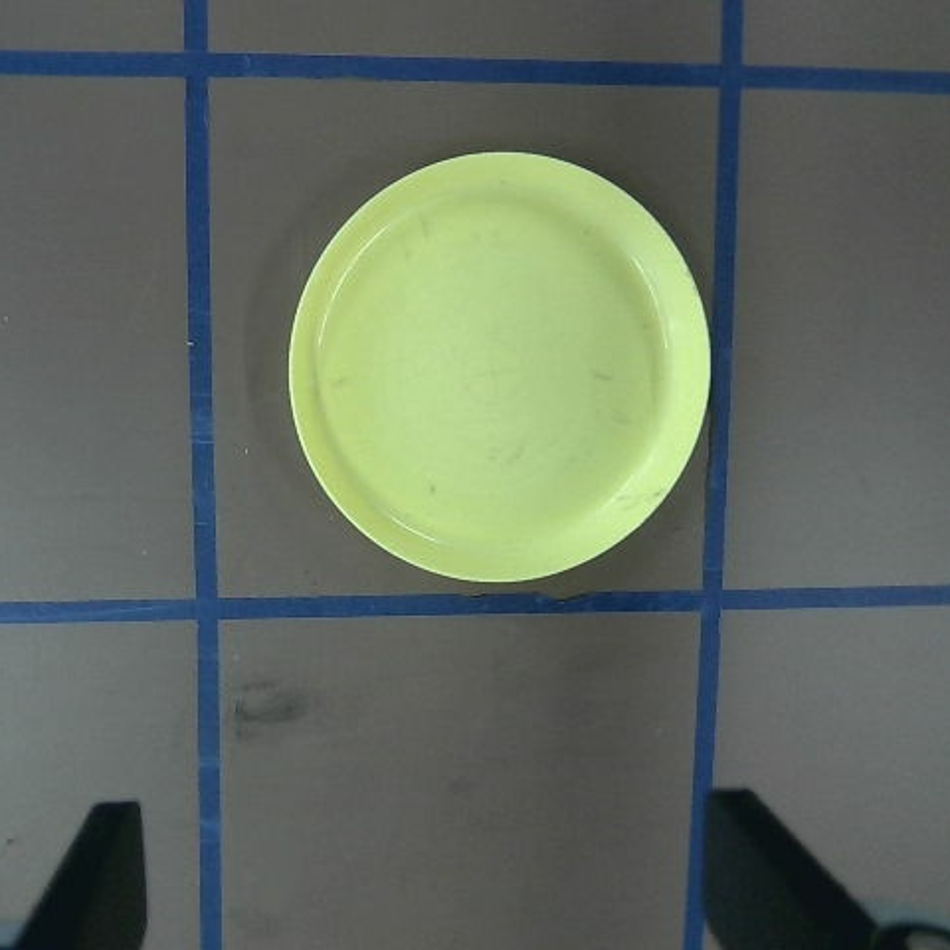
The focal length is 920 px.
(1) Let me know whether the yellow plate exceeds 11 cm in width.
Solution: yes
